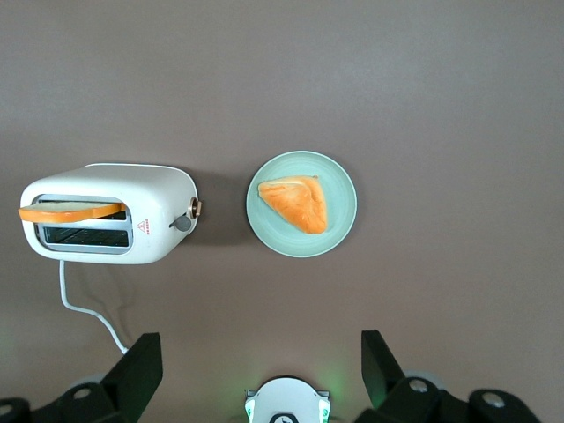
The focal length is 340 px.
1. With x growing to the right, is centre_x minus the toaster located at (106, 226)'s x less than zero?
no
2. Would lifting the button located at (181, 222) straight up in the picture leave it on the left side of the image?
yes
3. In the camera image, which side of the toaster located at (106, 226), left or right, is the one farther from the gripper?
left
